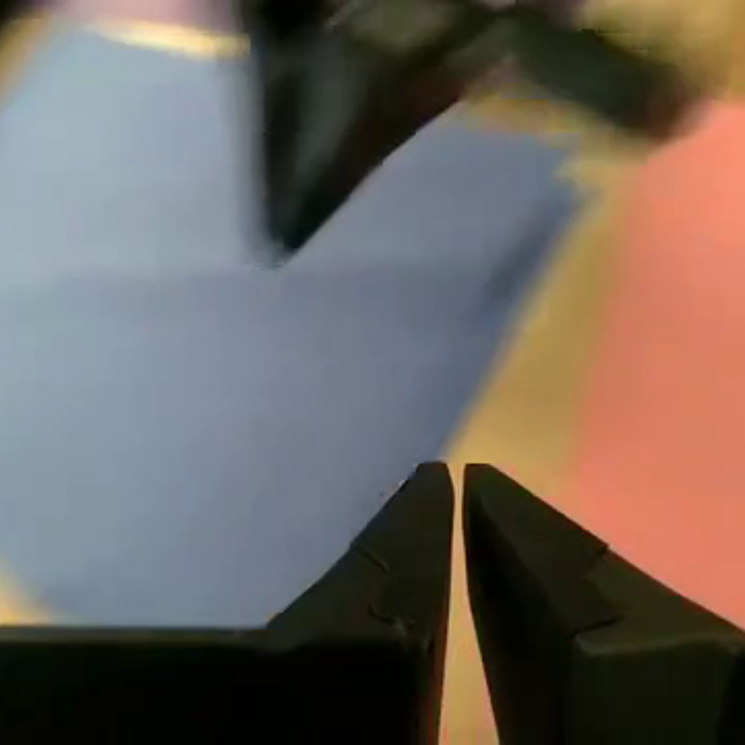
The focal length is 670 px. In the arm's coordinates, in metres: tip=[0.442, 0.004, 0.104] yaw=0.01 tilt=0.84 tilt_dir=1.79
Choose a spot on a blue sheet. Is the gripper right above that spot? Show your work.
Blue sheet: pixel (137, 373)
Where the gripper would land: (505, 602)
Offset right in the picture ≈ -0.141 m
Offset up in the picture ≈ 0.093 m
Picture right, in the arm's axes = (cos(yaw), sin(yaw)) = (cos(0.01), sin(0.01)) = (1.000, 0.010)
Picture up, in the arm's axes = (-sin(yaw), cos(yaw)) = (-0.010, 1.000)
Move = offset right × picture right + offset up × picture up = -0.141 × (1.000, 0.010) + 0.093 × (-0.010, 1.000) = (-0.142, 0.092) m
New position = tip + move = (0.442, 0.004) + (-0.142, 0.092) = (0.300, 0.096) m
Length of the move = √((-0.142)² + 0.092²) = 0.169 m
Lined up (within 0.02 m)? 0.169 ≥ 0.02, so no
